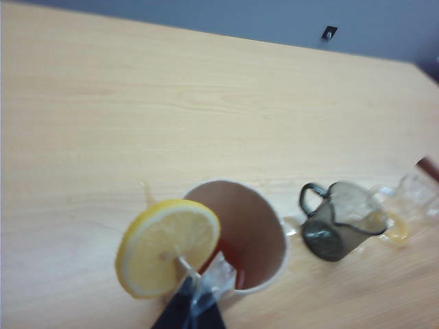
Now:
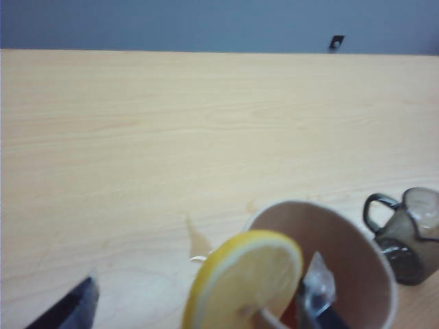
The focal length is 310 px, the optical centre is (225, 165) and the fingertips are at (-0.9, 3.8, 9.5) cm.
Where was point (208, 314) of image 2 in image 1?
[135, 254]
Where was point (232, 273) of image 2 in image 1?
[156, 227]
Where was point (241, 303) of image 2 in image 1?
[162, 250]
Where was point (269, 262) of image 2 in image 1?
[189, 224]
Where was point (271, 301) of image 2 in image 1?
[189, 252]
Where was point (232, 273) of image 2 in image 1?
[156, 228]
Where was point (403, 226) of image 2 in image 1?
[327, 212]
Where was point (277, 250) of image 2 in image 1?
[197, 215]
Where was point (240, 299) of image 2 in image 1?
[161, 247]
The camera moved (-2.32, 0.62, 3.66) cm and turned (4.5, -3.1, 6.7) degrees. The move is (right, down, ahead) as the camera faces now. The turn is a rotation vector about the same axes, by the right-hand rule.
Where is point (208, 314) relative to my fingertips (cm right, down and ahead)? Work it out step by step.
Same point in image 1: (135, 254)
Lens distortion: small
Corrected for the turn = (135, 254) rotated by (-4.5, 3.1, -6.7) degrees = (163, 289)
Disparity in x = 163 − 208 = -45 px
Pixels from centre = 163 − 225 = -62 px
Depth = (focal length × move right − pixels from centre × move ahead) ÷ disparity = (310 × (-2.32) − (-62) × 3.66) ÷ (-45) = (-719.2 − (-226.92)) ÷ (-45) = -492.28 ÷ (-45) = 10.9 cm
Right of the camera = (x − centre x) × depth ÷ focal length = (208 − 225) × 10.9 ÷ 310 = -0.6 cm
Down from the camera = (y − centre y) × depth ÷ focal length = (314 − 165) × 10.9 ÷ 310 = 5.2 cm
From the fingertips = (right, down, depth) − fingertips = (-0.6, 5.2, 10.9) − (-0.9, 3.8, 9.5) = (0.3, 1.4, 1.4) cm
Would the fingertips close on that exact spot? no
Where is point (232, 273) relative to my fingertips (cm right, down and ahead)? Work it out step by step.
Same point in image 1: (156, 227)
Lens distortion: small
Corrected for the turn = (156, 227) rotated by (-4.5, 3.1, -6.7) degrees = (181, 259)
Disparity in x = 181 − 232 = -51 px
Pixels from centre = 181 − 225 = -44 px
Depth = (focal length × move right − pixels from centre × move ahead) ÷ disparity = (310 × (-2.32) − (-44) × 3.66) ÷ (-51) = (-719.2 − (-161.04)) ÷ (-51) = -558.16 ÷ (-51) = 10.9 cm
Right of the camera = (x − centre x) × depth ÷ focal length = (232 − 225) × 10.9 ÷ 310 = 0.2 cm
Down from the camera = (y − centre y) × depth ÷ focal length = (273 − 165) × 10.9 ÷ 310 = 3.8 cm
From the fingertips = (right, down, depth) − fingertips = (0.2, 3.8, 10.9) − (-0.9, 3.8, 9.5) = (1.1, 0.0, 1.4) cm
Would the fingertips close on that exact spot? maybe
